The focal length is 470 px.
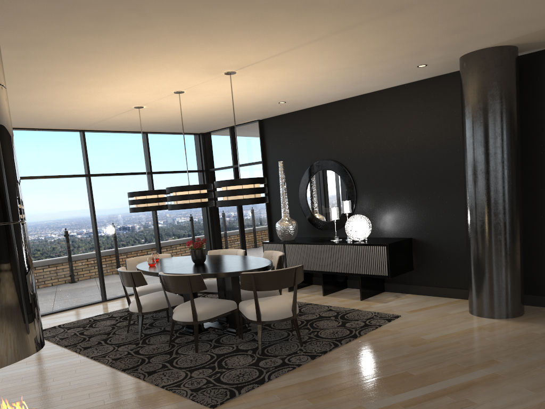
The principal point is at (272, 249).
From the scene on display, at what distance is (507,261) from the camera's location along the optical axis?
4834 mm

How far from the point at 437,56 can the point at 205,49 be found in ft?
7.94

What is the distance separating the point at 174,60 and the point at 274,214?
4033 millimetres

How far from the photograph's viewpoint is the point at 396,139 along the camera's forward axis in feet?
20.2

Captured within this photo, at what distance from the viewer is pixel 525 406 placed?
3.06 metres

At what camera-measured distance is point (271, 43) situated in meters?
3.88

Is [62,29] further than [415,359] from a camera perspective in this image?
No

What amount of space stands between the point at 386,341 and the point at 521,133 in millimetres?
2749

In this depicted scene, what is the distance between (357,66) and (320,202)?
259 cm

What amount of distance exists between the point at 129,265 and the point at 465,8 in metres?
4.80

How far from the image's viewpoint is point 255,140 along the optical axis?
798 cm

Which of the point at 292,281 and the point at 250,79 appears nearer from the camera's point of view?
the point at 292,281

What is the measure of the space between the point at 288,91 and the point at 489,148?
8.03ft

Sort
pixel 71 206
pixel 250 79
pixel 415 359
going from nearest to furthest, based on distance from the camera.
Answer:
pixel 415 359, pixel 250 79, pixel 71 206

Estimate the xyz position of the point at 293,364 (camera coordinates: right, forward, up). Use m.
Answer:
(0.18, 4.10, -1.00)

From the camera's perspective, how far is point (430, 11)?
347 cm

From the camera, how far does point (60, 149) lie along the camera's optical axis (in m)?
7.11

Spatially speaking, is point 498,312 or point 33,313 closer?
point 33,313

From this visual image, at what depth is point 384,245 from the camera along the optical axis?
19.2ft

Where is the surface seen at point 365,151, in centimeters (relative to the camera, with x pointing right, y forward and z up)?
(129, 651, 136)

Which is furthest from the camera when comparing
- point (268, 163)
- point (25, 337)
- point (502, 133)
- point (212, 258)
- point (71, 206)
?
point (268, 163)

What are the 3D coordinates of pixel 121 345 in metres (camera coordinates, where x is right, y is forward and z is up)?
(-1.65, 5.11, -1.04)

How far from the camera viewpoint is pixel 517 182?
4780 millimetres
